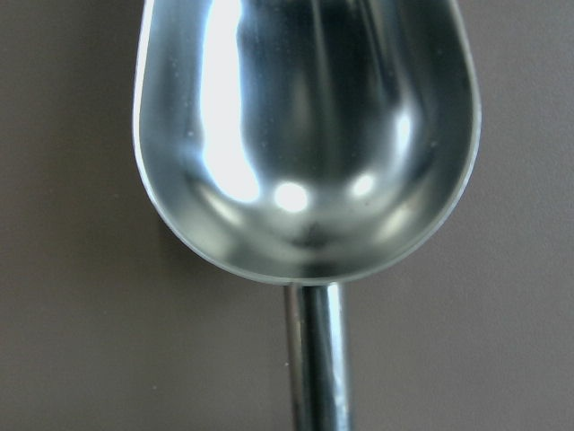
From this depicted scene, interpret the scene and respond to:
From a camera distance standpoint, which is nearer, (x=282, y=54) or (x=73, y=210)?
(x=282, y=54)

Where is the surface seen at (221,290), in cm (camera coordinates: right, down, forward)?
(-2.8, 3.1, 17.0)

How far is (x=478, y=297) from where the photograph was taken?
0.539 feet

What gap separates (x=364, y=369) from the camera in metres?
0.171

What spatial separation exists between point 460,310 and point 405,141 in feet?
0.244

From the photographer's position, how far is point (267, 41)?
0.140 metres

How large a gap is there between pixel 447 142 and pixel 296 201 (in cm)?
5.3

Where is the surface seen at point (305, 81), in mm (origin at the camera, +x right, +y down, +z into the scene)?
(6, -45, 141)

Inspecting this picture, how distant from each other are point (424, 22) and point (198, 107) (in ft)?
0.258

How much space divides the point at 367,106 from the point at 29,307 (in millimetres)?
161

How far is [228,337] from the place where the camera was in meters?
0.173

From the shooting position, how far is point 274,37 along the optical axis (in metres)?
0.140

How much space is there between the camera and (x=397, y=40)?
0.136 meters

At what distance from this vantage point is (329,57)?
140mm

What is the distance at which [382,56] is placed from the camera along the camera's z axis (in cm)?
13.8

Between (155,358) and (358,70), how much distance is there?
14.0 centimetres

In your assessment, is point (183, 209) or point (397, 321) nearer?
point (183, 209)

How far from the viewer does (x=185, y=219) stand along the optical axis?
0.419ft

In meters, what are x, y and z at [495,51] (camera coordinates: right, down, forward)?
(0.077, -0.060, 0.153)

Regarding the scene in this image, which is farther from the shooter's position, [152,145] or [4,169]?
[4,169]

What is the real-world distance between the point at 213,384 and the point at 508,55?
0.174m
